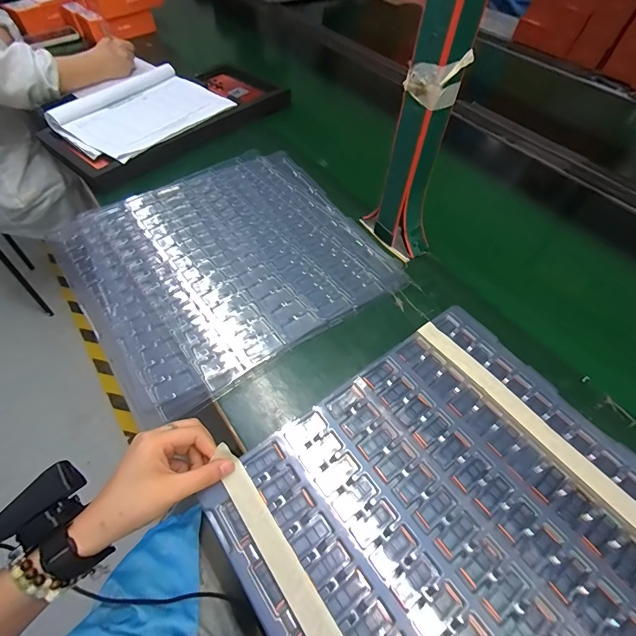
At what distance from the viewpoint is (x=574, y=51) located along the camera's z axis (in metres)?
1.107

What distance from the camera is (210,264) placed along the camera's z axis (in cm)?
53.4

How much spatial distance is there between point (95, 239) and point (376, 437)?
20.02 inches

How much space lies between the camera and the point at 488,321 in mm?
506

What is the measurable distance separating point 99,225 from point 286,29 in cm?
136.8

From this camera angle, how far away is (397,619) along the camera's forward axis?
0.304m

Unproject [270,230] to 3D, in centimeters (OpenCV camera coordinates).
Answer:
(-7.6, -14.0, 57.3)

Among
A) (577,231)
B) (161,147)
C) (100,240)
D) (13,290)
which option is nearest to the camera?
(100,240)

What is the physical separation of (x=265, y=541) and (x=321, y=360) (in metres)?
0.204

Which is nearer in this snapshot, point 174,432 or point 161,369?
point 174,432

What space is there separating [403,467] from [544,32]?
4.825 feet

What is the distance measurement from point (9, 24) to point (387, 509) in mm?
1470

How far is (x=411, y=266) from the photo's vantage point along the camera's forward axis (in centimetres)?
54.6

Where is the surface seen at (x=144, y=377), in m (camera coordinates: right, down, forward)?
(-0.207, 0.070, 0.425)

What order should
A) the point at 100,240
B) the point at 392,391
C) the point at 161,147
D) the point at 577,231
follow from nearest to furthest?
the point at 392,391 < the point at 100,240 < the point at 161,147 < the point at 577,231

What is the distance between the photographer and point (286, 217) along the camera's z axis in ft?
1.944

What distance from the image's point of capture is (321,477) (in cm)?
36.5

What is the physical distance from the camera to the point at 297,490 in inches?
14.09

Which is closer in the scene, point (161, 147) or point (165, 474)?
point (165, 474)

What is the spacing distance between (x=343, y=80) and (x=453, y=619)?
180.3cm

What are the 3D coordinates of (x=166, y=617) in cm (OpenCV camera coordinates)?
(-19.2, 38.0, 45.3)

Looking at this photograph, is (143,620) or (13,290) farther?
(13,290)

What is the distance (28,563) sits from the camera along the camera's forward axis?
0.293 m
